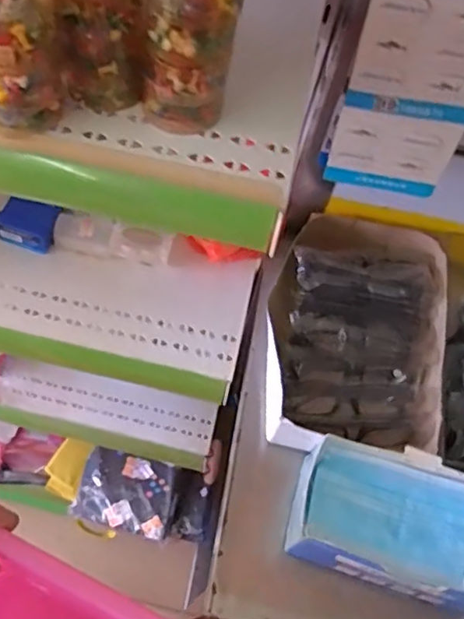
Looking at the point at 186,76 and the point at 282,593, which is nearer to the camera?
the point at 186,76

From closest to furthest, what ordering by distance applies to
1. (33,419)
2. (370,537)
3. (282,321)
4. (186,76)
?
(186,76)
(370,537)
(282,321)
(33,419)

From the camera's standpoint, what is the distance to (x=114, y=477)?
3.536 ft

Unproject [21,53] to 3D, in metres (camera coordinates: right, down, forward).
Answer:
(-0.128, -0.152, 0.344)

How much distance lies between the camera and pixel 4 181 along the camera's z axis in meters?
0.405

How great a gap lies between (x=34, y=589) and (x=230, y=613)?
1.267 ft

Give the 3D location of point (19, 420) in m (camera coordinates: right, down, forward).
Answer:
(-0.349, 0.184, 0.892)

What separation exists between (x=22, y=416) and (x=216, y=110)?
2.198 feet

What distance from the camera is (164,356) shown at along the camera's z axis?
652 millimetres

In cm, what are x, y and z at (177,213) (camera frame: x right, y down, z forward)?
(-3.9, -6.4, 39.6)

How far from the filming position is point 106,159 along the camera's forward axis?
39.6 centimetres

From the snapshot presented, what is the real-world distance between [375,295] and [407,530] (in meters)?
0.262

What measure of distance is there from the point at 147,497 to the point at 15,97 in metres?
0.833

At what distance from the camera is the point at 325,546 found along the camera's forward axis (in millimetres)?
490

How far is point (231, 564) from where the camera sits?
0.527 m

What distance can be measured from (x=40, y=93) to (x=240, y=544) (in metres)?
0.424

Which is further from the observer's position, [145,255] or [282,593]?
[145,255]

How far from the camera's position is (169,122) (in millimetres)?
414

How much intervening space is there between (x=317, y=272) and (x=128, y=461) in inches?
24.24

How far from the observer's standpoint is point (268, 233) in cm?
39.4

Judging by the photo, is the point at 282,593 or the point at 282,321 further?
the point at 282,321

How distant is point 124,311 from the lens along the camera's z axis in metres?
0.679

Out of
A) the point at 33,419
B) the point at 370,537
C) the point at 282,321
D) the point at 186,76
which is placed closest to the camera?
the point at 186,76
